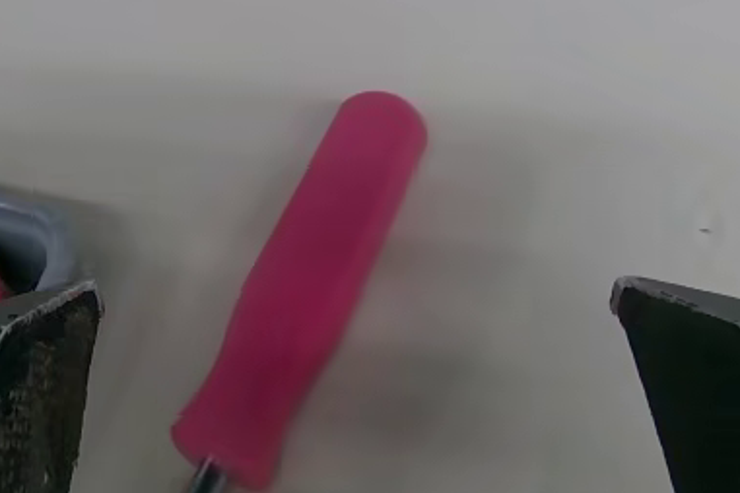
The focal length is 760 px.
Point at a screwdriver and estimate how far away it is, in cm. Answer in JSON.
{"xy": [313, 264], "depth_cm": 14.8}
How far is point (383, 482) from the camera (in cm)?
13.0
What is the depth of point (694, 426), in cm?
8.1
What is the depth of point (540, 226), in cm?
15.9
